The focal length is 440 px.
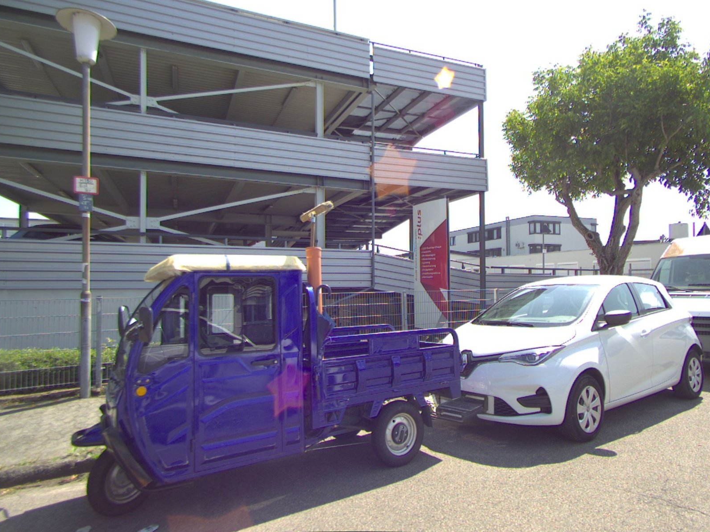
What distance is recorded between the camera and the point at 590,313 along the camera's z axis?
176 inches

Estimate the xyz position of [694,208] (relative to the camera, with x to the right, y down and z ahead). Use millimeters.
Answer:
(11215, -1825, 14312)

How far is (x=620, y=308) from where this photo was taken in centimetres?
525

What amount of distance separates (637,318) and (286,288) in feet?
13.5

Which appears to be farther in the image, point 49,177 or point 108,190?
point 108,190

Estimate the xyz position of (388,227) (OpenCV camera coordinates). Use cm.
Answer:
(167, -181, 2152)

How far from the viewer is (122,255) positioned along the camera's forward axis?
1068cm

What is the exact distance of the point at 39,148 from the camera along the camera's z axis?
10086 millimetres

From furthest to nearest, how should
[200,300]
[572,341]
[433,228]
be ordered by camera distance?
[433,228] > [572,341] > [200,300]

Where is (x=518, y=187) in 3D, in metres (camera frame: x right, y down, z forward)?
(7.53, -3.49, 20.03)

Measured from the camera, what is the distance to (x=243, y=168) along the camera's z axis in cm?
1182

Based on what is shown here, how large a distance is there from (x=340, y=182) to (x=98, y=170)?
628cm

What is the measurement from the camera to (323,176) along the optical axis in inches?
502

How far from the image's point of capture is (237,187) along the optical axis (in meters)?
12.6

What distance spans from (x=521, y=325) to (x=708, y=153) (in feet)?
44.9

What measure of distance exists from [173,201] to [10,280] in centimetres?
723

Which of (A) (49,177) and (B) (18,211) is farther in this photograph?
(B) (18,211)

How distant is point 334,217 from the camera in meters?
19.2

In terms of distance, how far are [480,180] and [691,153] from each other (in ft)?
21.0

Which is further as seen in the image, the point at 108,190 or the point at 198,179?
the point at 108,190

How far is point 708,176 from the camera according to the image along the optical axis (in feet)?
46.7

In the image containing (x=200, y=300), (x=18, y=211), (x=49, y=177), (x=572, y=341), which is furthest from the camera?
(x=18, y=211)

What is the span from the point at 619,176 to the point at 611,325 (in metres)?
15.8
